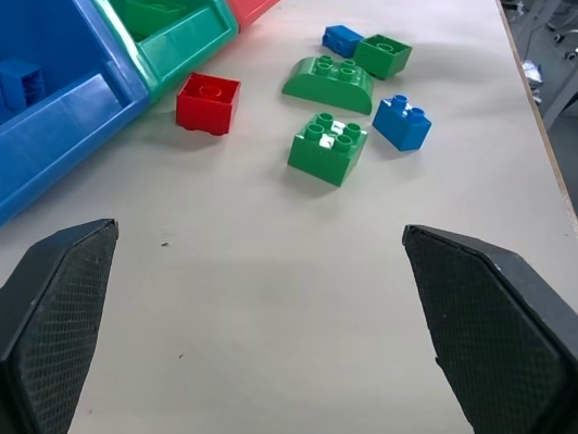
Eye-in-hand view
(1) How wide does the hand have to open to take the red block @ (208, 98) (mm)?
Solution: Approximately 33 millimetres.
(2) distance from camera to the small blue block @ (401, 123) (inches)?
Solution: The depth is 10 inches.
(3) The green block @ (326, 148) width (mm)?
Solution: About 34 millimetres, judging by the image.
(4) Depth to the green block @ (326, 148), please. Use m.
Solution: Roughly 0.23 metres.
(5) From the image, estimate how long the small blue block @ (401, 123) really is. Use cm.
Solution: It comes to about 4 centimetres.
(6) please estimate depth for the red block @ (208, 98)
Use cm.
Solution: The depth is 25 centimetres.
